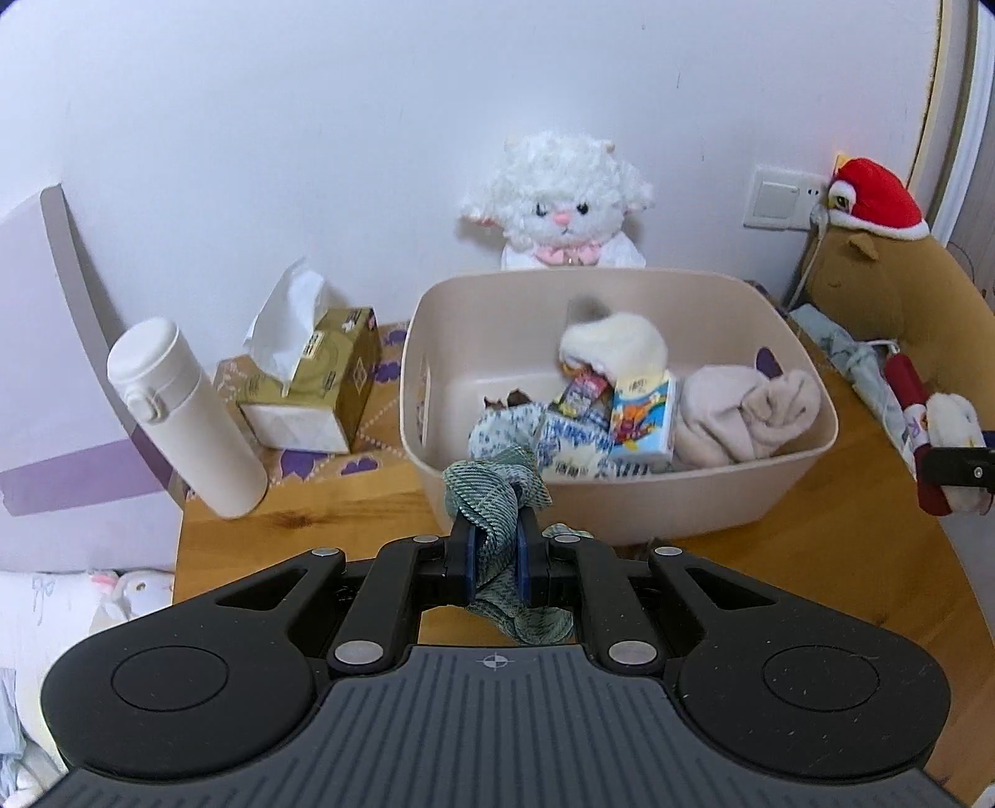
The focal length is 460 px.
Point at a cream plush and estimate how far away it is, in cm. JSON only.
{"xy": [615, 342], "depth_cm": 37.4}
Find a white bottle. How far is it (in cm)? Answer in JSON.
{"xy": [180, 417], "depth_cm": 26.2}
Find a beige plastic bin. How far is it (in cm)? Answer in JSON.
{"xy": [622, 498], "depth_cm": 25.4}
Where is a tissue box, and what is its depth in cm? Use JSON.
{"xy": [316, 386], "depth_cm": 36.4}
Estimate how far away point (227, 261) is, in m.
0.414
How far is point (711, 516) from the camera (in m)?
0.297
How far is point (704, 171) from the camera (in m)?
0.461
